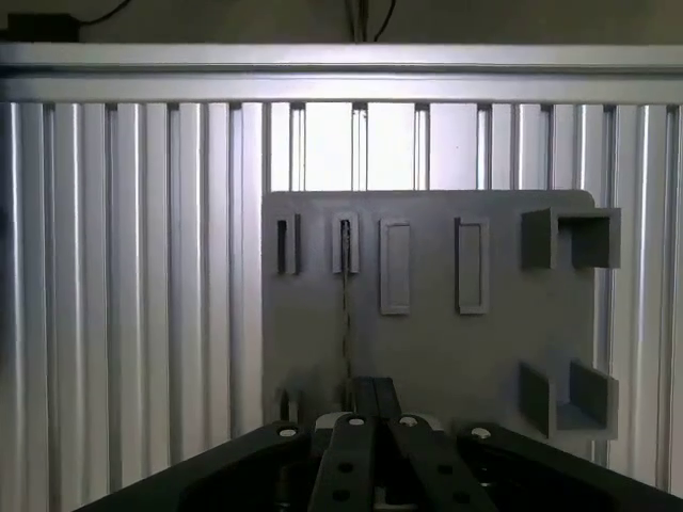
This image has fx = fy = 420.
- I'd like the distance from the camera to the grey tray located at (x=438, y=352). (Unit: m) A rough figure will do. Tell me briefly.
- Estimated at 0.26 m.
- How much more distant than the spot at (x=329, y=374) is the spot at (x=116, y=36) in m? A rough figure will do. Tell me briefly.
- Close to 0.86 m.
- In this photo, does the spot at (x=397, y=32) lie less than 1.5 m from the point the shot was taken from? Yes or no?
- yes
